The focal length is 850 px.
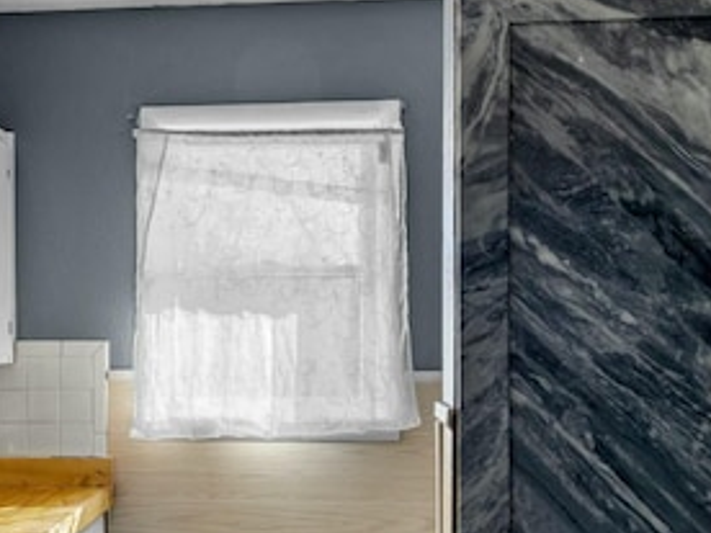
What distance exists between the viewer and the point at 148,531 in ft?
9.06

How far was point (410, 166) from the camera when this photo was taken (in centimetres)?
292

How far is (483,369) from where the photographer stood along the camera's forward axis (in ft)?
4.25

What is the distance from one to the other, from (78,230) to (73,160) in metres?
0.24

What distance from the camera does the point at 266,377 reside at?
2.74 m

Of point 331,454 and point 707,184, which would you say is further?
point 331,454

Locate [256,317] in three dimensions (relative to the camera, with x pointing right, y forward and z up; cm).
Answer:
(-33, 276, -17)

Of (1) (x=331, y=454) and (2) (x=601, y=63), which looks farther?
(1) (x=331, y=454)

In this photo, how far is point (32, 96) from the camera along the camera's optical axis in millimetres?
2916

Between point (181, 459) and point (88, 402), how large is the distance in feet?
1.23

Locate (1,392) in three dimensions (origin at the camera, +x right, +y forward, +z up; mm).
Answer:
(-1222, 2800, -434)

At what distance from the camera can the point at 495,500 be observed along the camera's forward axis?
1.28 m

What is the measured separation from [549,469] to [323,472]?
5.23ft

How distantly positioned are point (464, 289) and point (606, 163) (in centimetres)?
28

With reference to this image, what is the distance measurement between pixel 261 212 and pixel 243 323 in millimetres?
367

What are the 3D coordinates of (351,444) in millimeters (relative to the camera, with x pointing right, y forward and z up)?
(-18, 2794, -591)

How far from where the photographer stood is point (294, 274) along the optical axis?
2785 mm

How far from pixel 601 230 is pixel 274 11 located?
1.94 metres

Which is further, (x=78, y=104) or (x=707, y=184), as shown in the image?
(x=78, y=104)

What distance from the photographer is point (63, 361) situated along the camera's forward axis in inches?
111

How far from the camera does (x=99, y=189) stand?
2892mm
